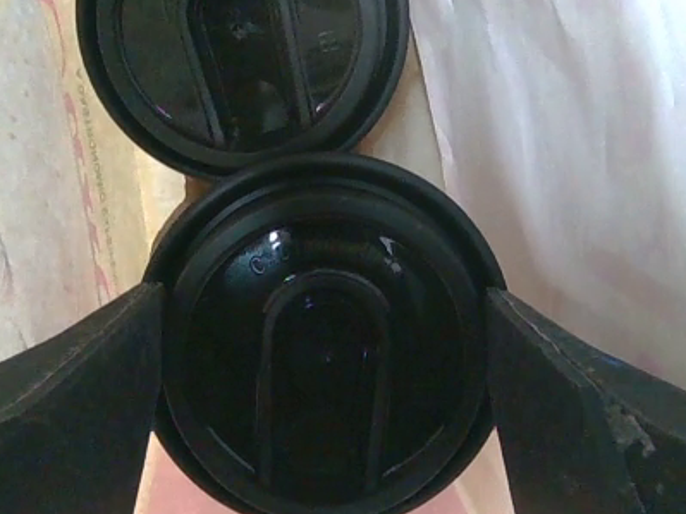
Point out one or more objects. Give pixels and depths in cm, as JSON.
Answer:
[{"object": "takeout coffee cup", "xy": [318, 354], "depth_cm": 14.3}]

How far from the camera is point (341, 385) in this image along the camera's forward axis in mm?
144

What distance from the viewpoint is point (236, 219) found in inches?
5.54

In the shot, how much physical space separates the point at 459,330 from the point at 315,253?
34 mm

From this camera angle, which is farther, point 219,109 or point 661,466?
point 219,109

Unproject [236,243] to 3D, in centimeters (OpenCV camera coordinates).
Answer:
(-2.2, -0.3, 14.1)

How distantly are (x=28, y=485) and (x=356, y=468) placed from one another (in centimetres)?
7.7

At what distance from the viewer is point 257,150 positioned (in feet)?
0.592

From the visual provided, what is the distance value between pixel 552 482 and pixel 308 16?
124mm

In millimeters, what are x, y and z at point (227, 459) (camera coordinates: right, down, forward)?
(-24, 43, 145)

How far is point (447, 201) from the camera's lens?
145 millimetres

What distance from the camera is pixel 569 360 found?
0.335ft

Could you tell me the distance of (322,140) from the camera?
0.599 ft

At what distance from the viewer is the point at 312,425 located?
0.145m

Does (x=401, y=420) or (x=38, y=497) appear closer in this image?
(x=38, y=497)

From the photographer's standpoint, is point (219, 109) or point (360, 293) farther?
point (219, 109)

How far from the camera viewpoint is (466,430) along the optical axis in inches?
5.69

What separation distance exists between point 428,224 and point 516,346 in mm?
33
